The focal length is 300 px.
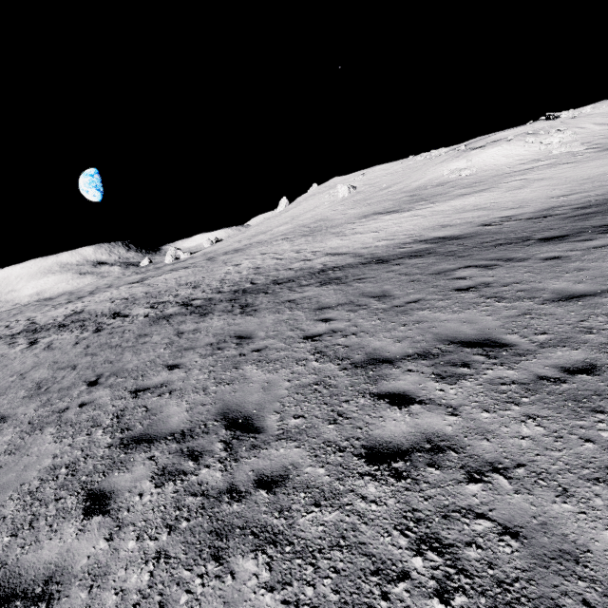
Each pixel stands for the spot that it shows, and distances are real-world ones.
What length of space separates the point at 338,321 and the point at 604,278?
5623 millimetres

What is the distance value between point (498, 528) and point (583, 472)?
990 mm

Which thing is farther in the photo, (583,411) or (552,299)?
(552,299)

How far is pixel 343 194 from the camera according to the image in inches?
2132

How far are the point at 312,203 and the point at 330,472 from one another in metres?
62.1

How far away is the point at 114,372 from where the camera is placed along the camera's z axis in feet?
28.0

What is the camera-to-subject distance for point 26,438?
239 inches

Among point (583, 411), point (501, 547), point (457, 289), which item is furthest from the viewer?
point (457, 289)

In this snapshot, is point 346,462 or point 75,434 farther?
point 75,434

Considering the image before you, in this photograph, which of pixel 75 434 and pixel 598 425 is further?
pixel 75 434

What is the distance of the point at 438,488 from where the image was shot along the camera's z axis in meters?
2.87

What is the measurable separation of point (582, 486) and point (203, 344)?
27.2 feet

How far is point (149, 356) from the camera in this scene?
9148 mm

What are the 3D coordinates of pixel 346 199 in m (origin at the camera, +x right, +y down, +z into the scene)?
(7.20, -17.87, 51.75)

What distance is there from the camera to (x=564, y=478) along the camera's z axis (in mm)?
2662

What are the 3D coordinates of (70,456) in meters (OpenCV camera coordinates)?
(-3.85, 2.52, 5.02)

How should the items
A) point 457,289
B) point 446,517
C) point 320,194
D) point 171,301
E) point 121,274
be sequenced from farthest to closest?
point 121,274 > point 320,194 > point 171,301 > point 457,289 > point 446,517

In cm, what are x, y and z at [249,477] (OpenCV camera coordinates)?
(-65, 205, 360)

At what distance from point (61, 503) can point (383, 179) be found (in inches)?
2272

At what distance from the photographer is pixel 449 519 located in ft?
8.48

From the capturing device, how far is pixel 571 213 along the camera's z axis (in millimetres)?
13320

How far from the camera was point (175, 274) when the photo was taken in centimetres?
3541

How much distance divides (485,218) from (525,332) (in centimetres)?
1515
